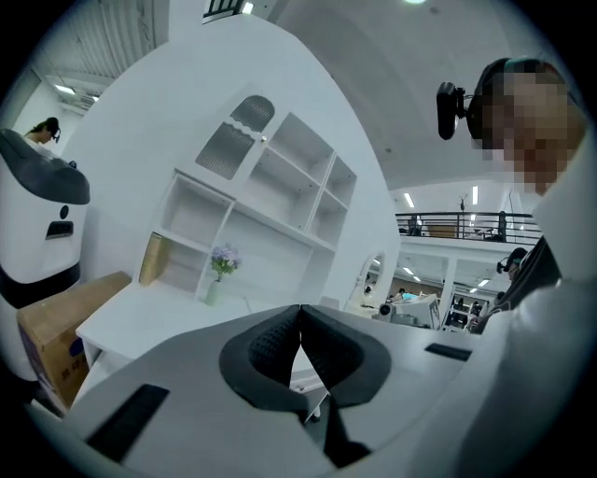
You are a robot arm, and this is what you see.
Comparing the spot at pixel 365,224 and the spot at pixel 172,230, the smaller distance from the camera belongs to the spot at pixel 172,230.
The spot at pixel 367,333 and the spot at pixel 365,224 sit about 1.705 m from each other.
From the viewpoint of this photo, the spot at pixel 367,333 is 0.061 m away.
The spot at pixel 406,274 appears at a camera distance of 4.739 m.
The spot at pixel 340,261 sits 1.378 m from the camera.
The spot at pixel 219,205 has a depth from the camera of 0.768 m.
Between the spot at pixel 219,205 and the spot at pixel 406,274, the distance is 6.426 m.
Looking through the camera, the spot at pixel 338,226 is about 1.027 m away.
